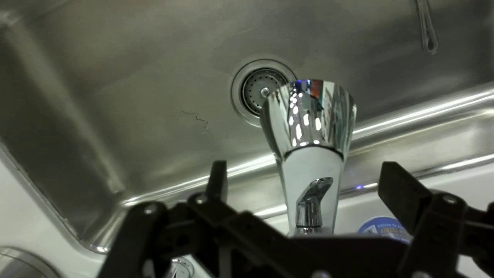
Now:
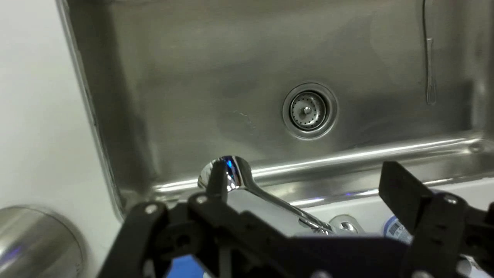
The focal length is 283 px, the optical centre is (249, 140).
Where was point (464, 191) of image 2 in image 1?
[470, 183]
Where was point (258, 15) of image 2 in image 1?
out of view
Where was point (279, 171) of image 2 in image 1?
[245, 169]
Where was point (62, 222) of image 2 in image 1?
[33, 257]
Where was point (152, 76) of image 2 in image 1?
[83, 92]
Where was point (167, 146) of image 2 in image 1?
[125, 160]
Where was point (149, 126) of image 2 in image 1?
[100, 143]
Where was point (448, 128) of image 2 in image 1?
[466, 78]
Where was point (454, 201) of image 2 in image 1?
on the gripper
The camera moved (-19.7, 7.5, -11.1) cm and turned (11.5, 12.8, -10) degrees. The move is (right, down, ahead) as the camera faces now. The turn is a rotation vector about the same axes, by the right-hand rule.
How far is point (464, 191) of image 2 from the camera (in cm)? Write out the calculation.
Same point in image 1: (470, 183)
Lens distortion: small
With the camera's turn undone = (470, 183) rotated by (-11.5, -12.8, 10) degrees = (378, 264)
Disparity in x = 378 − 464 = -86 px
Pixels from centre = 378 − 249 = 129 px
Depth = (focal length × move right − pixels from centre × move ahead) / disparity = (283 × (-19.7) − 129 × (-11.1)) / (-86) = (-5575.1 − (-1431.9)) / (-86) = -4143.2 / (-86) = 48.2 cm
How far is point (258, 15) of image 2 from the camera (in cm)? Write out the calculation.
Same point in image 1: out of view, so can't triangulate
Depth ≈ 53.2 cm
